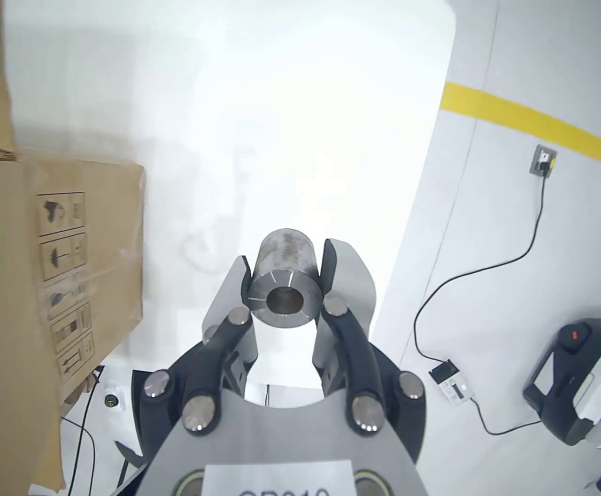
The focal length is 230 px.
**Question:** Estimate how far from the lens point 441,365 is. Say it as you would aloud.
**Answer:** Forty-six inches.

**Question:** Checking: how far is point 231,102 from my camera right now? Say it as you would aloud.
**Answer:** Eleven inches.

**Question:** Need depth of point 445,58 from the camera. Say it as you would aloud.
**Answer:** Ten inches.

**Question:** How far into the scene is point 221,52, counting from the camera? Say it as you would aloud.
**Answer:** Ten inches.

**Question:** I'd like the distance from the camera to point 186,17. Say it as you would aloud.
**Answer:** Nine inches.

**Question:** How far does the camera sit from point 316,208? Say it as you would aloud.
**Answer:** Twelve inches.

